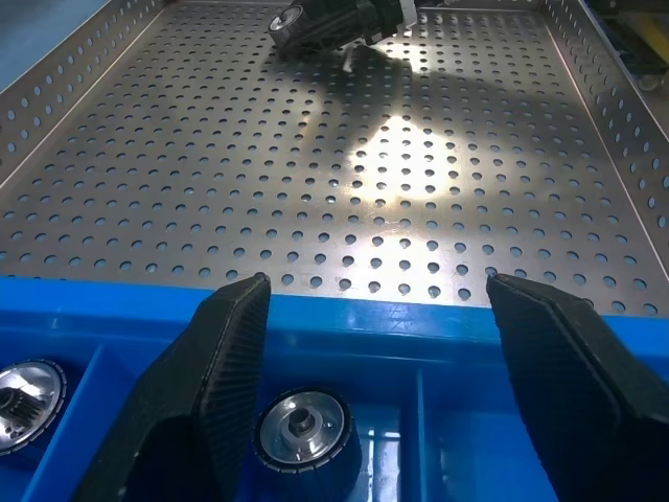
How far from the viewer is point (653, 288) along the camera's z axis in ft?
0.688

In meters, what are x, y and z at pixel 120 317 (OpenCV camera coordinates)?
(-0.069, 0.021, 0.130)

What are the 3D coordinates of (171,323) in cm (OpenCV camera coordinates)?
(-5.2, 2.2, 13.0)

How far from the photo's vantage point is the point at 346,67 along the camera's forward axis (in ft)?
1.160

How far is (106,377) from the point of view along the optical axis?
5.63 inches

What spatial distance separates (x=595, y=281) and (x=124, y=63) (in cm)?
41.1

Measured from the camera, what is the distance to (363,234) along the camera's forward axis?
9.21 inches

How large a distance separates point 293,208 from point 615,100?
0.777 feet

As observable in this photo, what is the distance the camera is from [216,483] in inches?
2.60

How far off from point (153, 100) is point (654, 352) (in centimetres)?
35.3

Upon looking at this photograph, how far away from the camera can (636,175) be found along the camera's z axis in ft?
0.819

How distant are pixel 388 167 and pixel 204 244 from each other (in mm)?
126

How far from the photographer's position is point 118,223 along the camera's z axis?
0.245 meters

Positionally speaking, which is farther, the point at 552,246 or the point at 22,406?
the point at 552,246

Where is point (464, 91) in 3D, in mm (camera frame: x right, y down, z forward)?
(104, -131, 329)

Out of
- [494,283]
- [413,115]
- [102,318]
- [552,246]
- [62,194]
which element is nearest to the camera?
[494,283]

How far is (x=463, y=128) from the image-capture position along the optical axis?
0.976 feet

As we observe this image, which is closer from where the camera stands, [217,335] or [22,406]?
[217,335]

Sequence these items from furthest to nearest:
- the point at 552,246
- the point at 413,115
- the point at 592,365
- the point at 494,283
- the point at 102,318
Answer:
the point at 413,115 → the point at 552,246 → the point at 102,318 → the point at 494,283 → the point at 592,365

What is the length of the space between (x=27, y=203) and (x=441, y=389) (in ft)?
0.900

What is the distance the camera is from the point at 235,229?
0.780ft

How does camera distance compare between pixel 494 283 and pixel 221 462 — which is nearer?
pixel 221 462

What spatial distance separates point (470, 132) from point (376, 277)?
0.490ft
